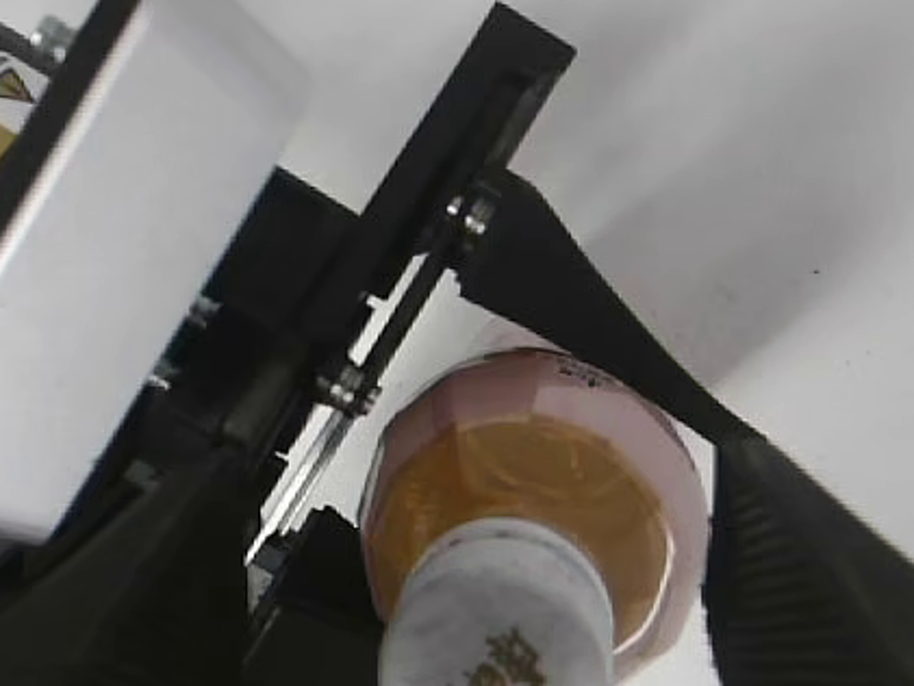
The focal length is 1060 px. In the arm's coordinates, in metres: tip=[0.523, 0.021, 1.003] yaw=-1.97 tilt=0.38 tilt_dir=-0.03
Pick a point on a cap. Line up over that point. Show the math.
Cap: pixel (496, 667)
Spot straight below the gripper: (519, 435)
Error right in the picture ≈ 0.001 m
Error up in the picture ≈ -0.020 m
Picture right, in the arm's axes = (cos(yaw), sin(yaw)) = (cos(-1.97), sin(-1.97)) = (-0.389, -0.921)
Picture up, in the arm's axes = (-sin(yaw), cos(yaw)) = (0.921, -0.389)
Move = error right × picture right + error up × picture up = 0.001 × (-0.389, -0.921) + (-0.020) × (0.921, -0.389) = (-0.019, 0.007) m
New position = tip + move = (0.523, 0.021) + (-0.019, 0.007) = (0.504, 0.028) m
Length of the move = √((-0.019)² + 0.007²) = 0.02025 m
Lined up to begin with (within 0.02 m)? 0.02025 ≥ 0.02, so no
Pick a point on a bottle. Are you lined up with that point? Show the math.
Bottle: pixel (496, 604)
Spot straight below the gripper: (519, 435)
Error right in the picture ≈ 0.001 m
Error up in the picture ≈ -0.013 m
Picture right, in the arm's axes = (cos(yaw), sin(yaw)) = (cos(-1.97), sin(-1.97)) = (-0.389, -0.921)
Picture up, in the arm's axes = (-sin(yaw), cos(yaw)) = (0.921, -0.389)
Move = error right × picture right + error up × picture up = 0.001 × (-0.389, -0.921) + (-0.013) × (0.921, -0.389) = (-0.012, 0.004) m
New position = tip + move = (0.523, 0.021) + (-0.012, 0.004) = (0.511, 0.025) m
Length of the move = √((-0.012)² + 0.004²) = 0.013 m
Lined up (within 0.02 m)? 0.013 < 0.02, so yes
